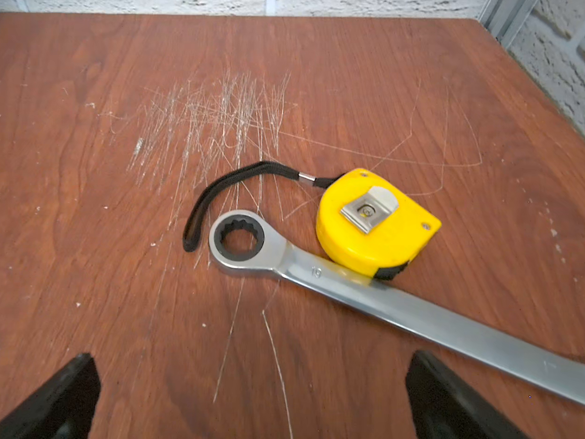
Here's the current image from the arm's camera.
Could you estimate how far pixel [413, 18] is from the camera? Tell me briefly.
=> 352 mm, roughly.
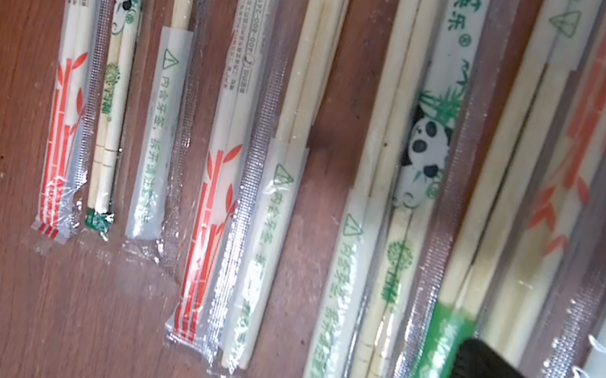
Could you estimate how far pixel [392, 317] is from the camera? Tell me briefly.
=> 165 mm, roughly.
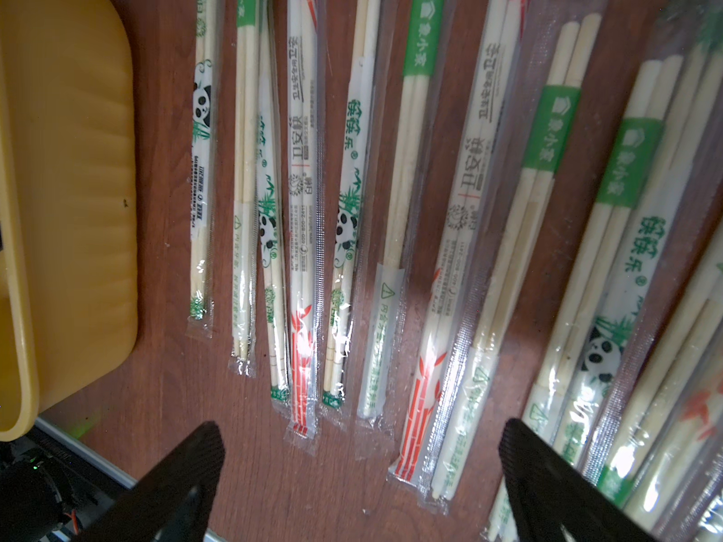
Could you estimate how far pixel [188, 197] is from the camera? Tell me briefly.
=> 174 mm, roughly.
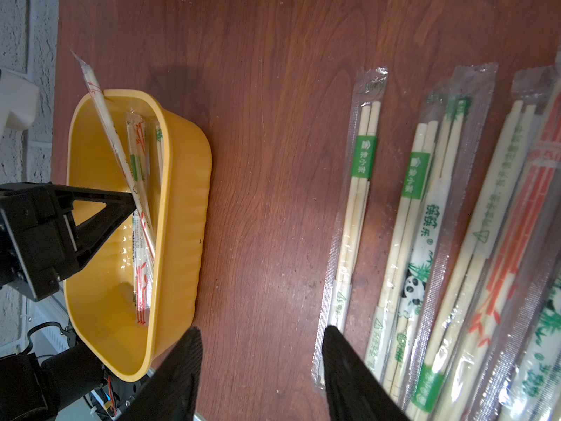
Could you estimate how far pixel [465, 69] is from the camera? Tell me briefly.
=> 141 mm, roughly.
